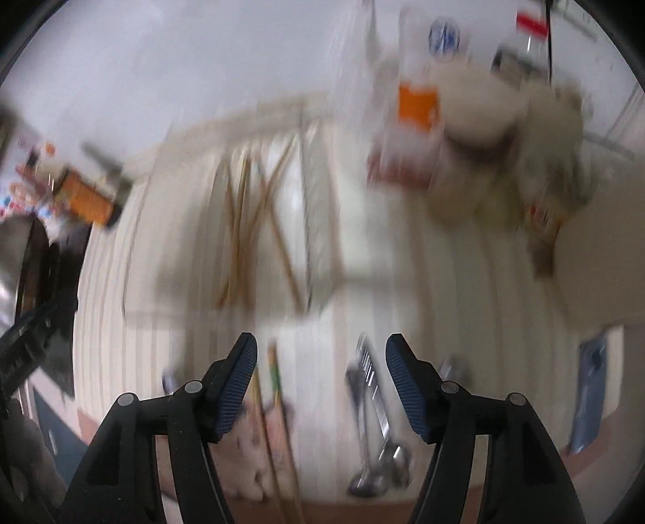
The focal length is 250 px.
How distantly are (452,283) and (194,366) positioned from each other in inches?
11.59

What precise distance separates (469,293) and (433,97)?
20.5 centimetres

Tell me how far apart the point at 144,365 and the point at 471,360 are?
1.290ft

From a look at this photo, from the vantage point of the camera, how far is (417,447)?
185 millimetres

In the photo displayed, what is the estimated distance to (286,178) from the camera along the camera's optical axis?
0.29 meters

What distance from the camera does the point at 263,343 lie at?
24.2 centimetres

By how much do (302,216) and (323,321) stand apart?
0.386 feet

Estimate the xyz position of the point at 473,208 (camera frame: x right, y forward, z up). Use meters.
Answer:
(0.151, 0.209, 0.065)

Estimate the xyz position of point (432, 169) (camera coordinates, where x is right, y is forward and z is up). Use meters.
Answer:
(0.117, 0.229, 0.111)

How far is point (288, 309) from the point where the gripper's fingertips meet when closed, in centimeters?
12.3

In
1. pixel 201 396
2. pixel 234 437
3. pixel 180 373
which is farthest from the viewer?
pixel 180 373

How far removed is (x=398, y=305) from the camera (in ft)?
0.75

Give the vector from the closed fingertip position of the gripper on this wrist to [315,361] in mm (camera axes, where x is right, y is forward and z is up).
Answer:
(-6, 99, -46)

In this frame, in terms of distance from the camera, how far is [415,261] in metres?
0.24

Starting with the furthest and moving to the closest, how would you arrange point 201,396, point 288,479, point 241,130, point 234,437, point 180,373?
point 241,130, point 180,373, point 234,437, point 288,479, point 201,396

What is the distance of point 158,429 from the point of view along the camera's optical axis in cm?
5.5

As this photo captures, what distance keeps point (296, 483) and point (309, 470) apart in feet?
0.08

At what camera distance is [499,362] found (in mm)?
191

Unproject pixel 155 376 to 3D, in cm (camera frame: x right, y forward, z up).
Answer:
(-21.8, 25.4, -13.4)

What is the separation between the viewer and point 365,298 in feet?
0.78

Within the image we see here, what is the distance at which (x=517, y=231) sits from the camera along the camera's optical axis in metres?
0.22

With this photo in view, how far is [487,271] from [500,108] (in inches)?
6.77

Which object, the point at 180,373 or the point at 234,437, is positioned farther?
the point at 180,373

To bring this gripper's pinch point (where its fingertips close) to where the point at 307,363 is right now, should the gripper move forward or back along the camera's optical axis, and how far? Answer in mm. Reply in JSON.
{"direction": "forward", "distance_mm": 99}

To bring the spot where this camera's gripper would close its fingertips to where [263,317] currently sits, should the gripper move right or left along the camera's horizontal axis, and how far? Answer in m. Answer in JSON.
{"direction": "left", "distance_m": 0.061}

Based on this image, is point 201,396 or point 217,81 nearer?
point 201,396

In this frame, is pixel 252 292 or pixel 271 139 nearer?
pixel 252 292
